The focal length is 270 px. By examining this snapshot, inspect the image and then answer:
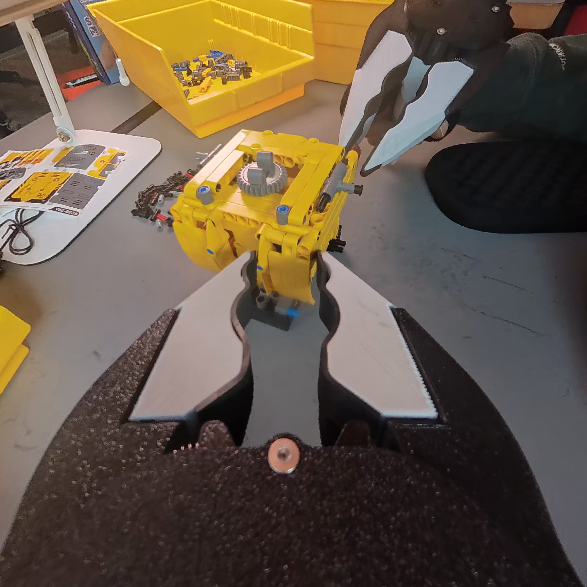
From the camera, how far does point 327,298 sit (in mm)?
105

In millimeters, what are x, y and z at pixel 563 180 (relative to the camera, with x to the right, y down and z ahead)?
(259, -109, 260)

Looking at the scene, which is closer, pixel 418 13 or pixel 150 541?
pixel 150 541

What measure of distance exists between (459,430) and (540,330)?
206 mm

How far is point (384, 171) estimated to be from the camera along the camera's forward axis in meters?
0.313

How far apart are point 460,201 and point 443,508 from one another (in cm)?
27.9

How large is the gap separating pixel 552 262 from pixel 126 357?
1.042ft

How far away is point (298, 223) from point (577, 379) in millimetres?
216

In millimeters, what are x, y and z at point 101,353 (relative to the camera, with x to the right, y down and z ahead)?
(-149, 45, 212)

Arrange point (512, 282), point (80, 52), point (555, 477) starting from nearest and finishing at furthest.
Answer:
point (555, 477) < point (512, 282) < point (80, 52)

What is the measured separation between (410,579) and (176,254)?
0.268 m

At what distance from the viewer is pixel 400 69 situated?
0.613ft

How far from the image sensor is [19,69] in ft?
7.199

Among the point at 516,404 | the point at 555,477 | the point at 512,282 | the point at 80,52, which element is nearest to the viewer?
the point at 555,477

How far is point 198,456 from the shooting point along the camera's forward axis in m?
0.053

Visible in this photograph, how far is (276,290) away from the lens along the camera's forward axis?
17.8cm

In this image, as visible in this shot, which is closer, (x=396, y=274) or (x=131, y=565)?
(x=131, y=565)

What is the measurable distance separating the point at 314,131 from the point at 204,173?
27.2cm

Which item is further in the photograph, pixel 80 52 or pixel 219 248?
pixel 80 52

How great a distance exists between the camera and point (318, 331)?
0.704 ft

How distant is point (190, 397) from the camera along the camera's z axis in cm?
6.7

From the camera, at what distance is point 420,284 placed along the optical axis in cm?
23.3

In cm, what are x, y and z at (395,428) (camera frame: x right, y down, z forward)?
(2.3, 3.0, 6.3)
